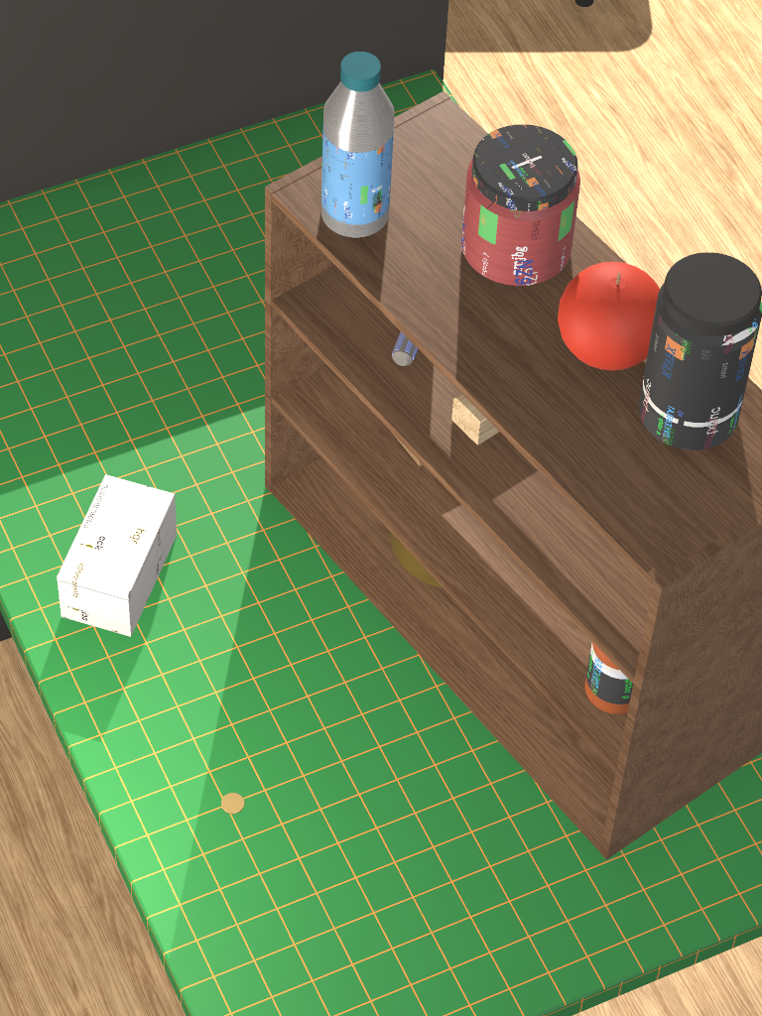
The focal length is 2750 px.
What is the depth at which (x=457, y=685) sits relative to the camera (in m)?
2.408

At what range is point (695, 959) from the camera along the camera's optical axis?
7.508 feet

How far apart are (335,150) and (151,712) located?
1.827 feet

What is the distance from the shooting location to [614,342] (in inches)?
81.12

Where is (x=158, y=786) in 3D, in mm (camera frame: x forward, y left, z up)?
(2348, 190, -238)

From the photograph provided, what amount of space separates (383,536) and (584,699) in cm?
32.9

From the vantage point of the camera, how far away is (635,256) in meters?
3.732

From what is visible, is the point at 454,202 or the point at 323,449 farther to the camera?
the point at 323,449

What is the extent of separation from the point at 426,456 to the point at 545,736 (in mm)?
305

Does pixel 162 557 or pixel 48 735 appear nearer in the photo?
pixel 162 557

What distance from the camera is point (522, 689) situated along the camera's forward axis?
240.8 cm

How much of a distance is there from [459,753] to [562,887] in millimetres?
154

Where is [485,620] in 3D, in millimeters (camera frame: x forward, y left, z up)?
(2290, -87, -94)

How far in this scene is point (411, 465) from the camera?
238.4cm

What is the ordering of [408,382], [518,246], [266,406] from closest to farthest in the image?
[518,246]
[408,382]
[266,406]

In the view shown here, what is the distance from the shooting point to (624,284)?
2064 millimetres

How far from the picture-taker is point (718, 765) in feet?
7.672
